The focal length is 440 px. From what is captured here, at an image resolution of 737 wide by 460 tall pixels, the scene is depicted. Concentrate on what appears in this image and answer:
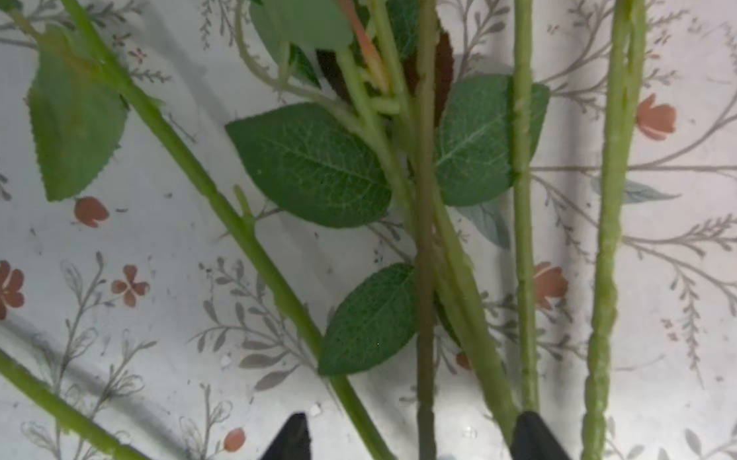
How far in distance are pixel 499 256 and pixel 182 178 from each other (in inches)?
3.97

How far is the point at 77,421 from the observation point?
146 millimetres

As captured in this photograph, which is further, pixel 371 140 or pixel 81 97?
pixel 81 97

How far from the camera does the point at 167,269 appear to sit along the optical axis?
0.489 feet

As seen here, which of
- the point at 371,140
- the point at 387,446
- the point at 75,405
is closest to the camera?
the point at 371,140

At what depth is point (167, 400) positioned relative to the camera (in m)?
0.152

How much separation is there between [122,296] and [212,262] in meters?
0.032

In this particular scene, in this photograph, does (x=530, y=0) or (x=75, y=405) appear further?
(x=75, y=405)

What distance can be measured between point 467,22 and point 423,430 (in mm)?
107

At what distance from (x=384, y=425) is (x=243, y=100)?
0.333 ft

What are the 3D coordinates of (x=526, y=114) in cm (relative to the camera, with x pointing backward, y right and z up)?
(-11.2, 4.2, 2.9)

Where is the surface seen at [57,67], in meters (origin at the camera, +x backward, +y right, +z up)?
(-0.146, -0.097, 0.049)

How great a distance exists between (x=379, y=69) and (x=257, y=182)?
38 mm

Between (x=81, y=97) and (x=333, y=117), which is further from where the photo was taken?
(x=81, y=97)

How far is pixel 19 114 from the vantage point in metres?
0.157

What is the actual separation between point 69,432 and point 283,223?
3.78 inches

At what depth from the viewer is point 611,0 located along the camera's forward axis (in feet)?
0.378

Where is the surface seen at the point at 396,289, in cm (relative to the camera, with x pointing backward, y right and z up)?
(-11.4, 0.8, -1.3)

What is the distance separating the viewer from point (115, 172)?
15.1 cm

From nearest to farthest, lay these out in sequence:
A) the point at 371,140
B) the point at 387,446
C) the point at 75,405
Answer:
the point at 371,140, the point at 387,446, the point at 75,405

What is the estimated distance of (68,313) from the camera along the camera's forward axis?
0.517ft

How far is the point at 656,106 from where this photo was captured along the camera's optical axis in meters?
0.115

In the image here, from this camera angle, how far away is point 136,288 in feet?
0.498
